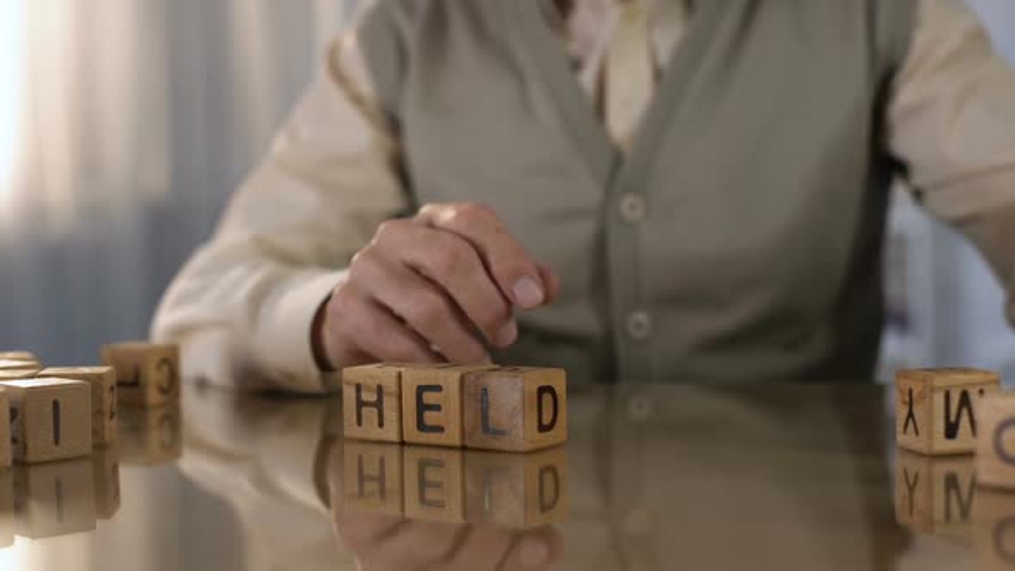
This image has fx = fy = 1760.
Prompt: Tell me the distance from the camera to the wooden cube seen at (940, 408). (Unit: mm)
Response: 708 mm.

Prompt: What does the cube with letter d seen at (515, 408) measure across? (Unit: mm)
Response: 35 mm.

